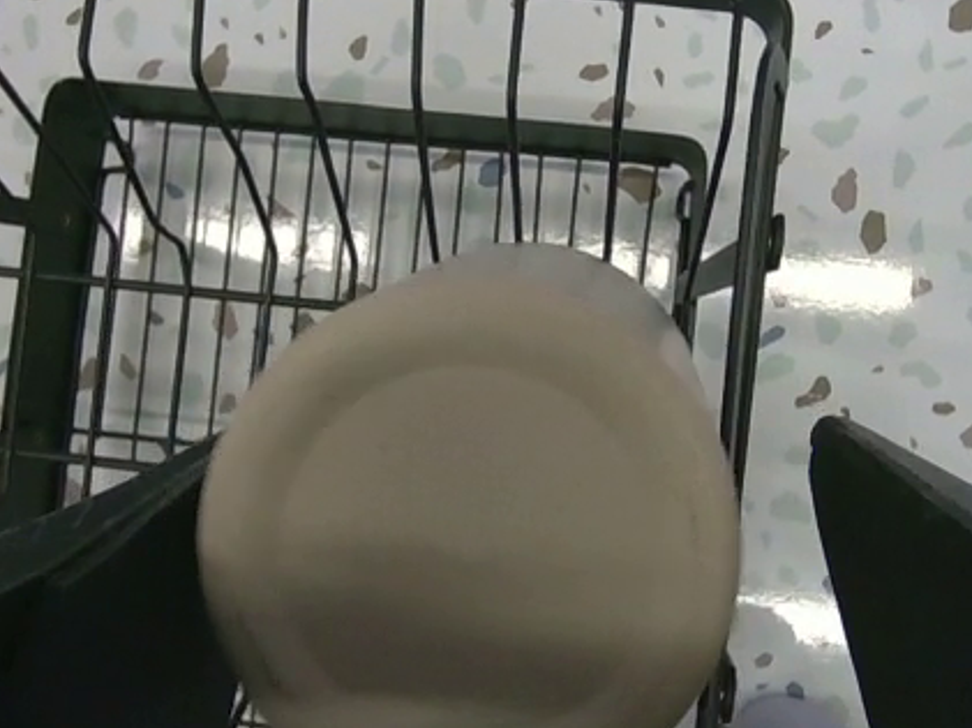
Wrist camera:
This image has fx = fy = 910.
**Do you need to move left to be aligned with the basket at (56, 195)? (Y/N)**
Y

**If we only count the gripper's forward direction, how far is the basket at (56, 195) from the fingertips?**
21.1 cm

